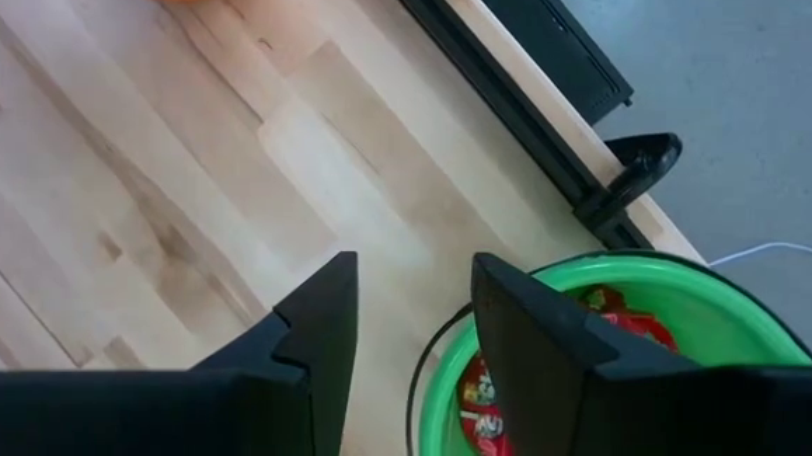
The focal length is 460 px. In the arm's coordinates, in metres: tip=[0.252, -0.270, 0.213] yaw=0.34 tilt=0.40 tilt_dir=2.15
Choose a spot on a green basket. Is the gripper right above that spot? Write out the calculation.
Green basket: pixel (729, 334)
Where the gripper would land: (428, 235)
Error right in the image ≈ 0.133 m
Error up in the image ≈ -0.038 m
Image right, in the arm's axes = (cos(yaw), sin(yaw)) = (cos(0.34), sin(0.34)) = (0.943, 0.333)
Image up, in the arm's axes = (-sin(yaw), cos(yaw)) = (-0.333, 0.943)
Move = error right × image right + error up × image up = 0.133 × (0.943, 0.333) + (-0.038) × (-0.333, 0.943) = (0.138, 0.008) m
Target = tip + move = (0.252, -0.270) + (0.138, 0.008) = (0.390, -0.262) m
Distance to move = √(0.138² + 0.008²) = 0.138 m
Lined up (within 0.02 m)? 0.138 ≥ 0.02, so no
